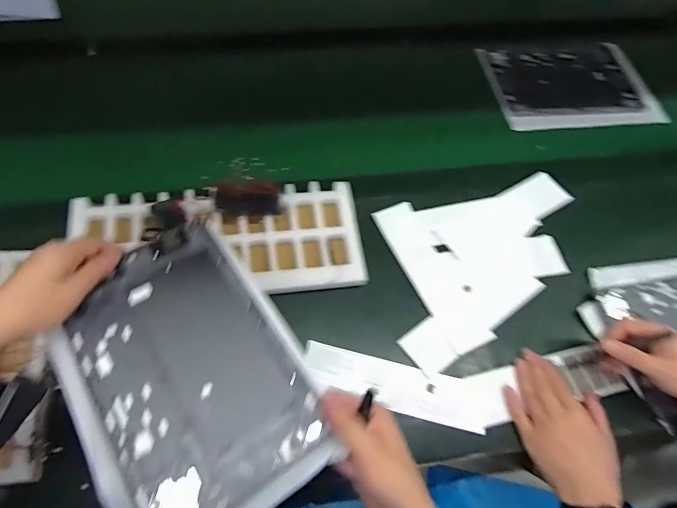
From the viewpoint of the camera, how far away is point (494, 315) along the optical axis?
584 mm

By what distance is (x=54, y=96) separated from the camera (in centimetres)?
68.8

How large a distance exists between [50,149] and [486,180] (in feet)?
2.477

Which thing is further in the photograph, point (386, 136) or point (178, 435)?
point (386, 136)

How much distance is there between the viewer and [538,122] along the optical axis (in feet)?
2.473

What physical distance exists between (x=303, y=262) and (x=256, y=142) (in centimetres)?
37.3

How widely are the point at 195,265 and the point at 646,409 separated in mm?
571

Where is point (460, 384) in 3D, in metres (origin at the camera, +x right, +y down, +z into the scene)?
(0.142, 0.156, 0.542)

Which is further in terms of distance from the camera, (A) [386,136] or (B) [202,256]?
(A) [386,136]

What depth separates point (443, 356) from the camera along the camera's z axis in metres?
0.552

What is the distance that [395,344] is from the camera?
0.554 metres

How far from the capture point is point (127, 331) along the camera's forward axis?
1.243 feet

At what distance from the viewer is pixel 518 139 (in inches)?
29.37

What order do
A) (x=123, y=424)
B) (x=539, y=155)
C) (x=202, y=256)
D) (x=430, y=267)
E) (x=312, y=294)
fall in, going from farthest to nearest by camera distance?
(x=539, y=155)
(x=430, y=267)
(x=312, y=294)
(x=202, y=256)
(x=123, y=424)

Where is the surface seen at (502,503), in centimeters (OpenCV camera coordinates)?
(22.3, 35.0, 64.1)

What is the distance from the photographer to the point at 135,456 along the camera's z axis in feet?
1.086

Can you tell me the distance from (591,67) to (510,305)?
1.741 ft

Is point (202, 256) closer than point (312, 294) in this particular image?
Yes

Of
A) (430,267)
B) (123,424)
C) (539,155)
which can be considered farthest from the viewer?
(539,155)

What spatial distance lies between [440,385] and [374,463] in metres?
0.191

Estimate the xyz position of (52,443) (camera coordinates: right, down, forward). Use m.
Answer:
(-0.308, 0.204, 0.421)

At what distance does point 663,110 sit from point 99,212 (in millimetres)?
931

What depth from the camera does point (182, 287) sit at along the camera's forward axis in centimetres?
41.1
